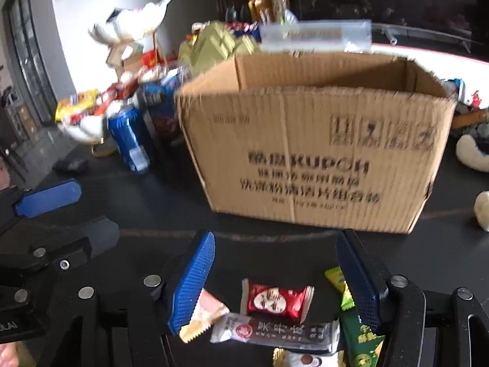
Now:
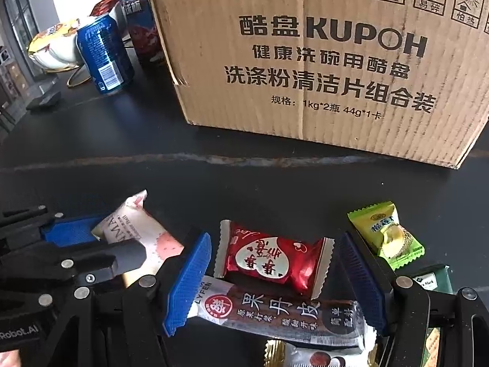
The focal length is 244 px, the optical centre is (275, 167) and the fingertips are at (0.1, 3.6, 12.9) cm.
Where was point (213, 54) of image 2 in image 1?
[231, 171]
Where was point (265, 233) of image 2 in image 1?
[270, 285]
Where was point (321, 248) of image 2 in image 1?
[306, 293]
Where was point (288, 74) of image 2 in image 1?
[281, 186]
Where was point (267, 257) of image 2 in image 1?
[272, 300]
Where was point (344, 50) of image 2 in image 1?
[315, 172]
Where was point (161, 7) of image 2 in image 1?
[192, 136]
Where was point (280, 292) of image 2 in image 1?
[280, 320]
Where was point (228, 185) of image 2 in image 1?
[245, 255]
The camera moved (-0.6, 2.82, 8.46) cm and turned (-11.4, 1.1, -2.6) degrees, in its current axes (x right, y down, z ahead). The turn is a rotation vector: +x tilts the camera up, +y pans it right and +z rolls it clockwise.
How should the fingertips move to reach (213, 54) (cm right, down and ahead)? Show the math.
In image 1: (231, 171)
Lens distortion: too large to triangulate
Depth ≈ 13.9 cm
Right of the camera ≈ -3.9 cm
Down from the camera ≈ -7.2 cm
Offset = (right, down, depth) − fingertips = (-3.9, -7.2, 13.9) − (0.1, 3.6, 12.9) = (-4.0, -10.8, 1.0) cm
Between the fingers? no
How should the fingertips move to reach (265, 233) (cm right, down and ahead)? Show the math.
In image 1: (270, 285)
Lens distortion: too large to triangulate
Depth ≈ 12.5 cm
Right of the camera = (x − centre x) × depth ÷ focal length = (265 − 275) × 12.5 ÷ 244 = -0.5 cm
Down from the camera = (y − centre y) × depth ÷ focal length = (233 − 167) × 12.5 ÷ 244 = 3.4 cm
Offset = (right, down, depth) − fingertips = (-0.5, 3.4, 12.5) − (0.1, 3.6, 12.9) = (-0.6, -0.2, -0.4) cm
Between the fingers? yes
